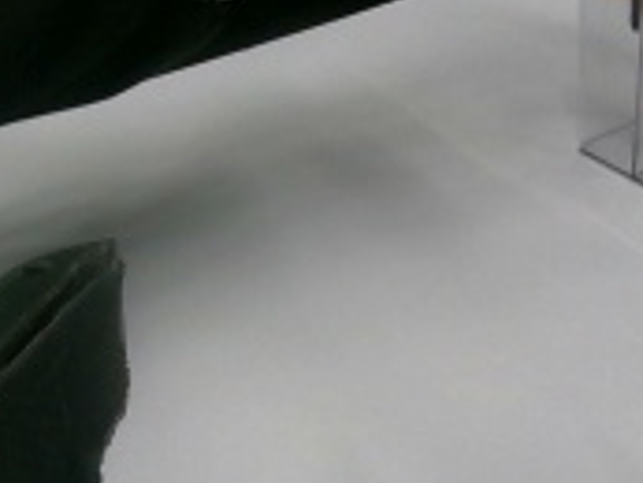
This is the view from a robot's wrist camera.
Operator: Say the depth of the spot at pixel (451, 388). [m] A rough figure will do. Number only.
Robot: 0.29
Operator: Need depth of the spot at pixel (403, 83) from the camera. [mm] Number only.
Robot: 514
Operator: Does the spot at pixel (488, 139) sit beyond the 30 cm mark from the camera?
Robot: Yes.
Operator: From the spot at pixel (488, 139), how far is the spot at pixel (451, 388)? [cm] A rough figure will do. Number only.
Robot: 19
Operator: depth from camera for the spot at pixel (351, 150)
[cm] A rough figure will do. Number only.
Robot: 45
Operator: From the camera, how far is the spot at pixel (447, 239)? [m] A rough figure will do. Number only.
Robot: 0.37
